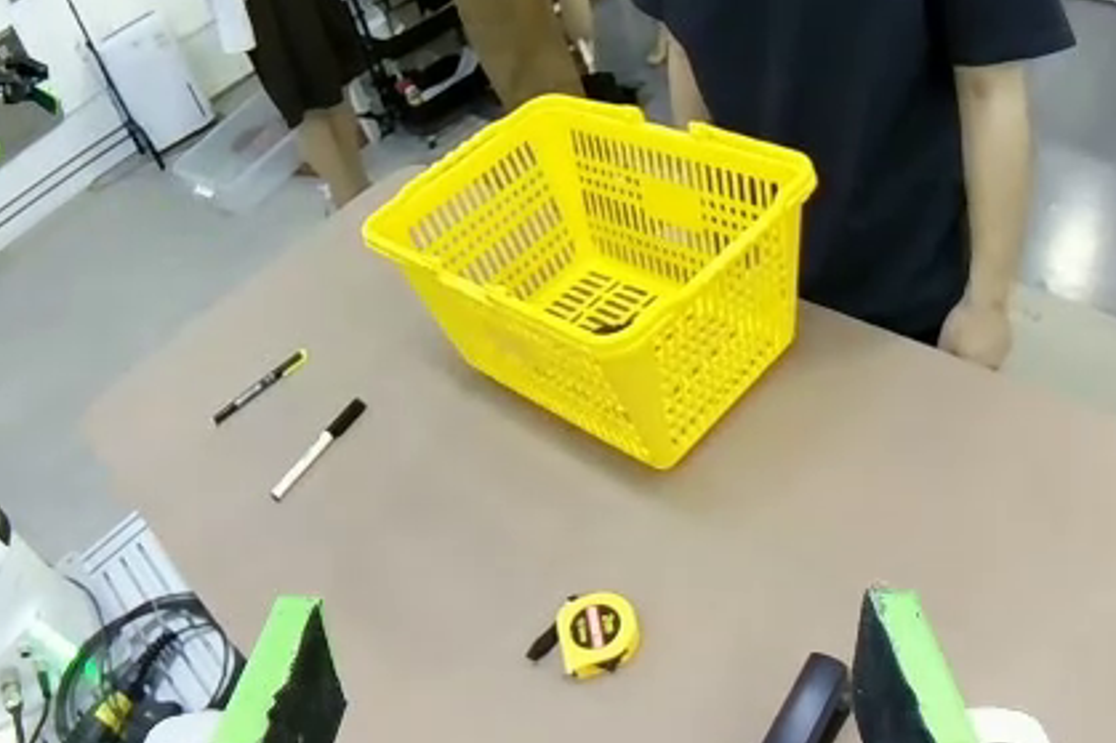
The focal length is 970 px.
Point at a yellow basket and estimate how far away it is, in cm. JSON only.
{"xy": [600, 270], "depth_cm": 103.0}
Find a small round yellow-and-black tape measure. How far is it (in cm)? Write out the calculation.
Position in the image: (589, 629)
Edges: (566, 670), (625, 598)
Span in pixels = √((625 - 566)² + (670 - 598)²) = 93 px
Real span ≈ 6.9 cm
Depth = focal length × real span / span in pixels = 970 × 6.9 / 93 = 72.0 cm
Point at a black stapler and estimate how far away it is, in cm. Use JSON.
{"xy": [795, 739], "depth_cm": 55.0}
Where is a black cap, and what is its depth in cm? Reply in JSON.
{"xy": [350, 416], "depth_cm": 97.4}
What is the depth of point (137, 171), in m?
4.094
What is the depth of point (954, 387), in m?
0.784
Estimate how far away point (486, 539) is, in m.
0.806
